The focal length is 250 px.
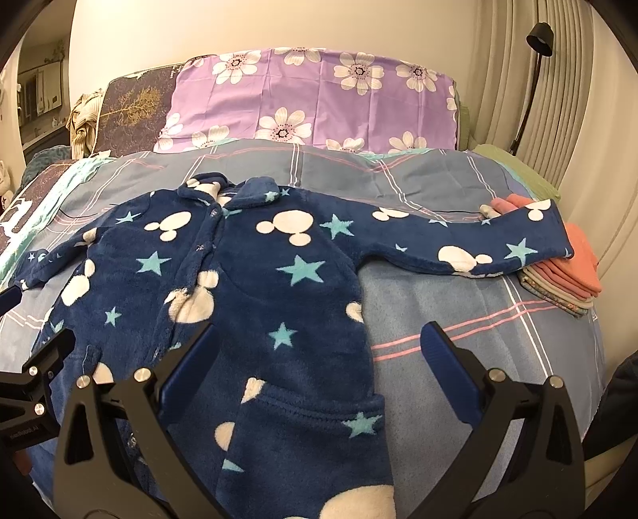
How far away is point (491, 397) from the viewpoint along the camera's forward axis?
54 millimetres

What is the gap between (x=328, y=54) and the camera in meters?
0.87

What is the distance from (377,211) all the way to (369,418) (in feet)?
1.04

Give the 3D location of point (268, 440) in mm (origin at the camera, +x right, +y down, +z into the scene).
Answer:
(-37, 138, 137)

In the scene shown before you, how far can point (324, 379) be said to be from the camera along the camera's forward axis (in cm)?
18.3

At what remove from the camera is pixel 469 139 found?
1104mm

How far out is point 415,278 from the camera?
29.1cm

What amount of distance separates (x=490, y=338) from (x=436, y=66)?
1.43m

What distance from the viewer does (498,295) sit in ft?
0.87

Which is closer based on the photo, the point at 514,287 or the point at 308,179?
the point at 514,287

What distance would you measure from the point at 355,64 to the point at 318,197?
94.2cm

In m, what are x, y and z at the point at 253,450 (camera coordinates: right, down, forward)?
(-0.048, 0.143, 0.130)

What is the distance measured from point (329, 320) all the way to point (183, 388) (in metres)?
0.17

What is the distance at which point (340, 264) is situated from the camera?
28.7 cm

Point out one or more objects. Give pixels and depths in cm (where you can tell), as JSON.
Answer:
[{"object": "black lamp", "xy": [538, 40]}, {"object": "blue plaid cover", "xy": [458, 319], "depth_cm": 24.8}]

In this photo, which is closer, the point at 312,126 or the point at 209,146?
the point at 209,146

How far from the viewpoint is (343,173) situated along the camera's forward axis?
0.70m

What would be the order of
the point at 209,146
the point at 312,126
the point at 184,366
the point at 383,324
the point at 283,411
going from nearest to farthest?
the point at 184,366 < the point at 283,411 < the point at 383,324 < the point at 209,146 < the point at 312,126
